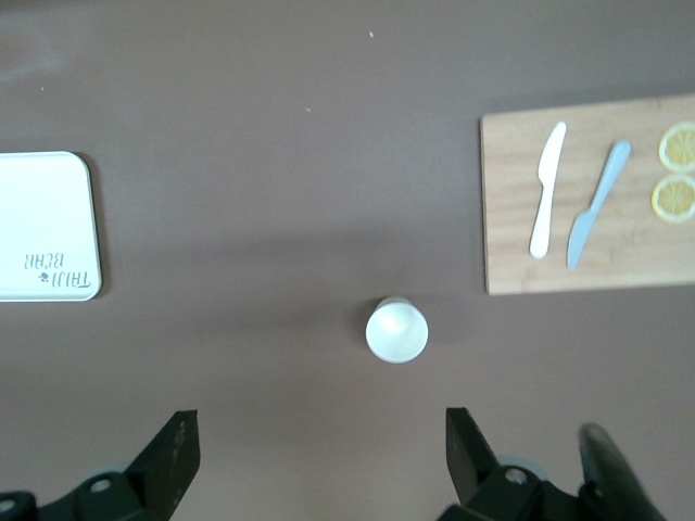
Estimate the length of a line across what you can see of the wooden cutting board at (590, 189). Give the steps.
Physical size ≈ 23.8 cm
Edge pixels: (586, 105), (595, 288)
Apparent size = √((595 − 586)² + (288 − 105)²) = 183 px
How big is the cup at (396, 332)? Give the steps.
Physical size ≈ 7.8 cm
Edge pixels: (375, 310), (418, 354)
Apparent size = √((418 − 375)² + (354 − 310)²) = 62 px
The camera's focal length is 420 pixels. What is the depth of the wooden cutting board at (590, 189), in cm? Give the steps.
Distance = focal length × physical size / apparent size = 420 × 23.8 / 183 = 54.6 cm
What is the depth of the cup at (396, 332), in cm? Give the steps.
Distance = focal length × physical size / apparent size = 420 × 7.8 / 62 = 52.8 cm
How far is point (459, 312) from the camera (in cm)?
59.2
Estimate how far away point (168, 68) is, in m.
0.57
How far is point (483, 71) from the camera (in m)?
0.54
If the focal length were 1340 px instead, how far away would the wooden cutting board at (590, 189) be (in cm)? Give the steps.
Distance = focal length × physical size / apparent size = 1340 × 23.8 / 183 = 174.3 cm
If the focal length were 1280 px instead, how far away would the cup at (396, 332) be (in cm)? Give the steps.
Distance = focal length × physical size / apparent size = 1280 × 7.8 / 62 = 161.0 cm
